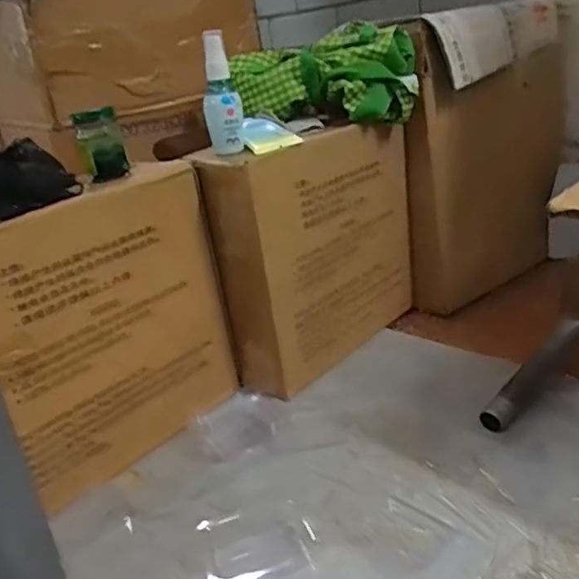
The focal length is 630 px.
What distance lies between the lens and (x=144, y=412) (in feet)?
2.142

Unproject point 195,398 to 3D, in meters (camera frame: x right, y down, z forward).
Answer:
(-0.103, 0.120, 0.696)

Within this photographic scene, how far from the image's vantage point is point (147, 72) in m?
0.852

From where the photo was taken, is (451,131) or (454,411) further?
(451,131)

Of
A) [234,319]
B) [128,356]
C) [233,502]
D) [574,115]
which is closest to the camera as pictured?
[233,502]

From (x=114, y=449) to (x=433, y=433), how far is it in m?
0.319

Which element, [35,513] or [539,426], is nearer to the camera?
[35,513]

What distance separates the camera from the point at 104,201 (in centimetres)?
58.5

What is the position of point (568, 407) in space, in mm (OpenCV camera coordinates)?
(278, 118, 632)

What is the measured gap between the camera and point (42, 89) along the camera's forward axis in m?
0.789

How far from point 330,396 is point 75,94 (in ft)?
1.664

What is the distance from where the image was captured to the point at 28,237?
21.21 inches

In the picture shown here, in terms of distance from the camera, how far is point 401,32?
734mm

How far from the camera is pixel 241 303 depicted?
0.711m

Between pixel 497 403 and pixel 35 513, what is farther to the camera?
pixel 497 403

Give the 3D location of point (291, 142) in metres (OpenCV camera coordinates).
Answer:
(0.002, -0.154, 0.665)

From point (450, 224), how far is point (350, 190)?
0.172 metres

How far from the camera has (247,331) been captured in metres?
0.718

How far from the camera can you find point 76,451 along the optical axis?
1.983ft

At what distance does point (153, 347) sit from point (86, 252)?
13.3 cm

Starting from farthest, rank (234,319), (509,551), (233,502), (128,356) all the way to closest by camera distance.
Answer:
(234,319)
(128,356)
(233,502)
(509,551)

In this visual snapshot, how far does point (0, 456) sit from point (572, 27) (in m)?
0.955

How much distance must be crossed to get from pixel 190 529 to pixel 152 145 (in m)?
0.503
